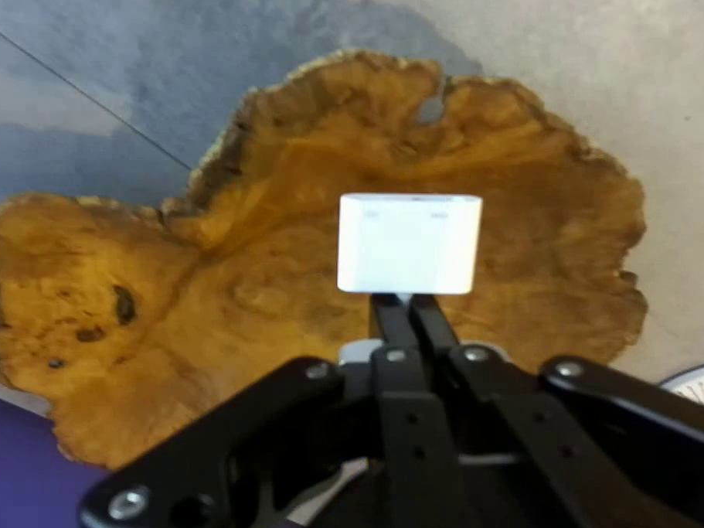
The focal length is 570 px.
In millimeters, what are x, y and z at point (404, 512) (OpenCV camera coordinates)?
(7, 33, 75)

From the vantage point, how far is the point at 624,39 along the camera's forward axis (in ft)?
0.782

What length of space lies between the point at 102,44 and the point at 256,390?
175mm

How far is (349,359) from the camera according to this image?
0.138 meters

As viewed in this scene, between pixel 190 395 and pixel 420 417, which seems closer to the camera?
pixel 420 417

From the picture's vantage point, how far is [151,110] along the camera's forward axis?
238mm

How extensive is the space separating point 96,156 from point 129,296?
2.64 inches

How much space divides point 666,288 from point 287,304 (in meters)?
0.209

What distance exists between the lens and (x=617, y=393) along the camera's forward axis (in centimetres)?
11.6

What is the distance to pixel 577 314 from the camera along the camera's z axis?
276 mm

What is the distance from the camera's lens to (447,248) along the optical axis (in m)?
0.159

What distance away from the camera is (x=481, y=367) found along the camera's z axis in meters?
0.125

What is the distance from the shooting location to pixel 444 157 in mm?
208

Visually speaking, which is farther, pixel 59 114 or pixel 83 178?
pixel 83 178

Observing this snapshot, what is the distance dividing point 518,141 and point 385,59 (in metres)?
0.057

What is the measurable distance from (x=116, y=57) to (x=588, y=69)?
0.193 metres

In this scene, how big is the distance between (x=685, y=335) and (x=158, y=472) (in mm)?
352

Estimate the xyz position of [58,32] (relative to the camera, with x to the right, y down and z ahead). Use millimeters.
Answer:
(-115, -91, 214)

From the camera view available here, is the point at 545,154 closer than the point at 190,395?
Yes

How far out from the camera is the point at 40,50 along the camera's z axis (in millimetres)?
218

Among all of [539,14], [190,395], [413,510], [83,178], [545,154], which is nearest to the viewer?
[413,510]

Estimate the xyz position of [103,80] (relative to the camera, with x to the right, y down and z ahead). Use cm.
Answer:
(-10.3, -7.6, 22.8)

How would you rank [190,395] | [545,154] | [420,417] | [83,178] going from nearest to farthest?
[420,417] → [545,154] → [83,178] → [190,395]
